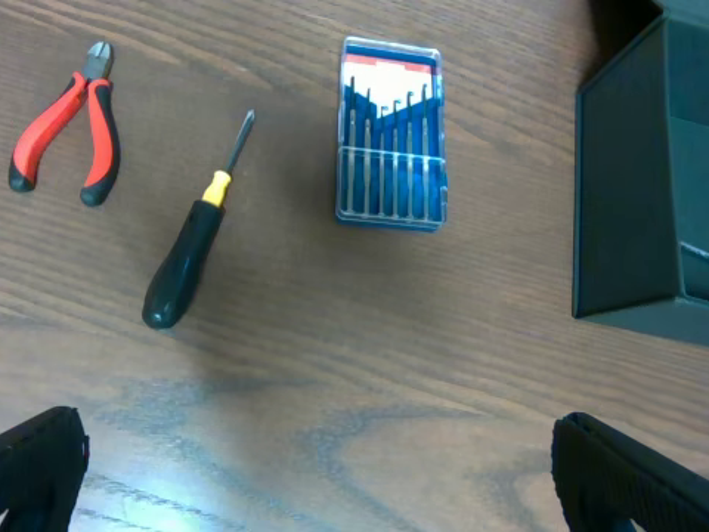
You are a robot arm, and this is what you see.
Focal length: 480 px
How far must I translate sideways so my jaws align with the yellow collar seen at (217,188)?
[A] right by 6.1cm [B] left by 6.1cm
B
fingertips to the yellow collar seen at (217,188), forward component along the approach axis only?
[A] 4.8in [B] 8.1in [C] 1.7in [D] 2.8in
B
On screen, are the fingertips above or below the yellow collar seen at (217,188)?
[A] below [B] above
A
